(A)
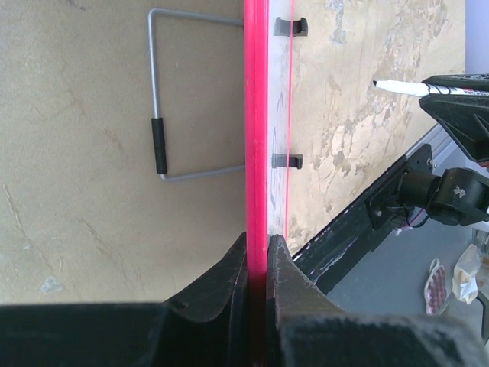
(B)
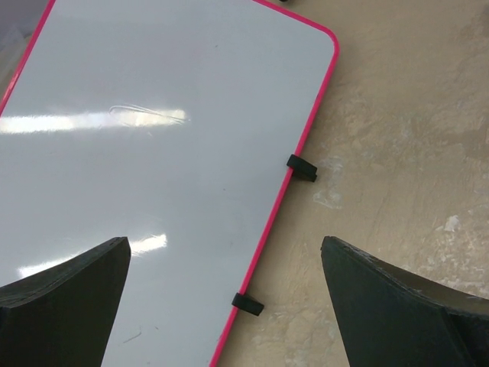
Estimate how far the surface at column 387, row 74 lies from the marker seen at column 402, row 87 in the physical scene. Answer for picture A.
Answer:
Around 29.8 cm, point to point.
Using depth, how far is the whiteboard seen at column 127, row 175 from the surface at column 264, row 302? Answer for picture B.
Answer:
19.4 cm
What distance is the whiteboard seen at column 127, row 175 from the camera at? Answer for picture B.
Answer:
The camera is 32.6 cm from the whiteboard seen at column 127, row 175.
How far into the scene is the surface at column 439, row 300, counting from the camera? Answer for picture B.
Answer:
Roughly 7.8 cm.
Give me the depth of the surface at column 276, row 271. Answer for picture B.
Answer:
Roughly 35.6 cm.
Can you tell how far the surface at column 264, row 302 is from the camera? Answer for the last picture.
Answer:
It's 35.3 cm away.
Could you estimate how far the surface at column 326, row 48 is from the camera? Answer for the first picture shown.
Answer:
Roughly 40.9 cm.
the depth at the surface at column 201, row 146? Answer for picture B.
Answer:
The camera is 33.8 cm from the surface at column 201, row 146.
